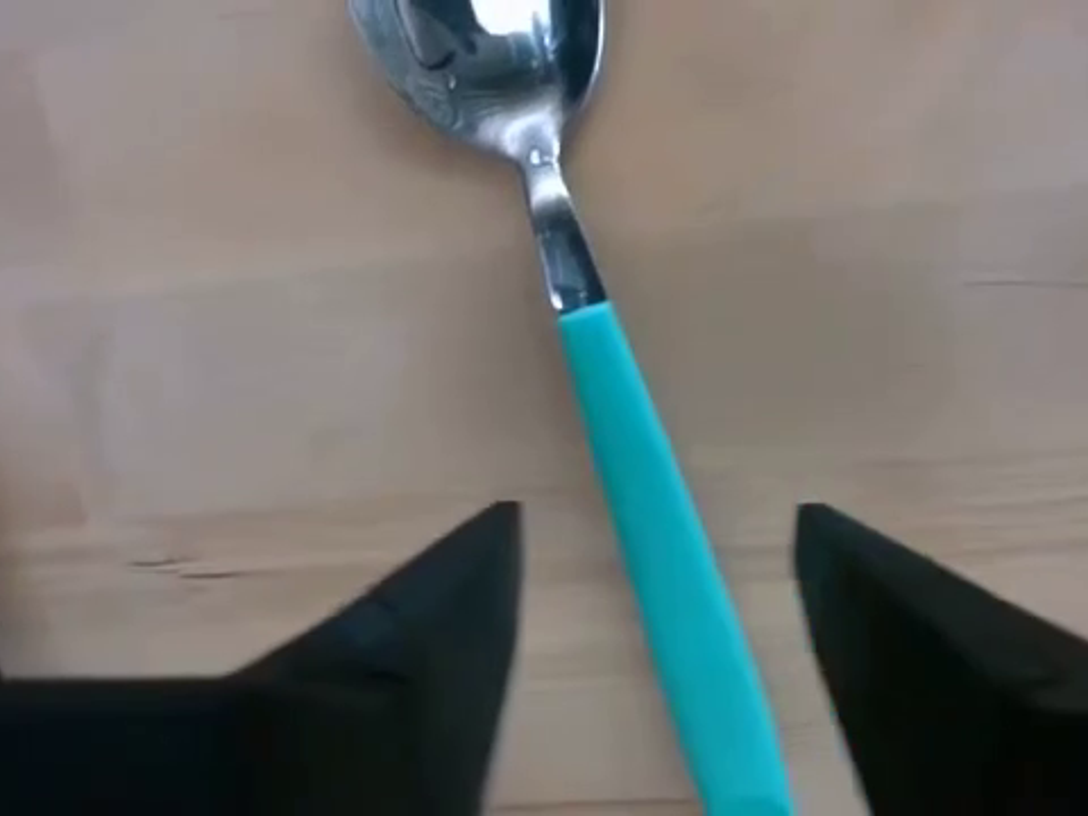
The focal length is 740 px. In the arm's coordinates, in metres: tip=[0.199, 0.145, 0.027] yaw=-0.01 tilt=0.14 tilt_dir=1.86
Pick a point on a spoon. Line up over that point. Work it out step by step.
Spoon: at (490, 60)
Going straight down, the gripper lands at: (665, 491)
Gap right in the image ≈ -0.028 m
Gap up in the image ≈ 0.072 m
Image right, in the arm's axes = (cos(yaw), sin(yaw)) = (cos(-0.01), sin(-0.01)) = (1.000, -0.010)
Image up, in the arm's axes = (-sin(yaw), cos(yaw)) = (0.010, 1.000)
Move = gap right × image right + gap up × image up = -0.028 × (1.000, -0.010) + 0.072 × (0.010, 1.000) = (-0.027, 0.072) m
Target = tip + move = (0.199, 0.145) + (-0.027, 0.072) = (0.172, 0.217) m
Distance to move = √((-0.027)² + 0.072²) = 0.077 m
Lined up before the move (within 0.02 m)? 0.077 ≥ 0.02, so no
